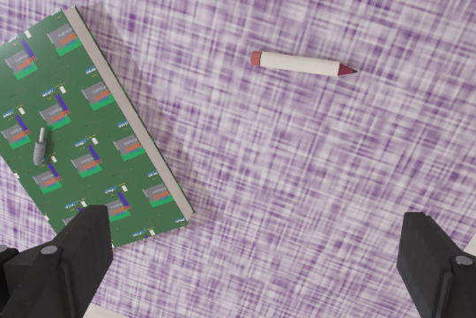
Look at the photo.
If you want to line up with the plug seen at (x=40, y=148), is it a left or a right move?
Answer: left
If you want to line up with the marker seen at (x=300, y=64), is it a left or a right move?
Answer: right
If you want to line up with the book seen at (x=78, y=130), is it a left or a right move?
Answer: left
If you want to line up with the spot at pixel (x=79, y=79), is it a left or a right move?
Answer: left
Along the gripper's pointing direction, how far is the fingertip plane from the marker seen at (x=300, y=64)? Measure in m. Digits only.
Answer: 0.246
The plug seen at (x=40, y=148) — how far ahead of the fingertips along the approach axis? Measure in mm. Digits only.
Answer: 283
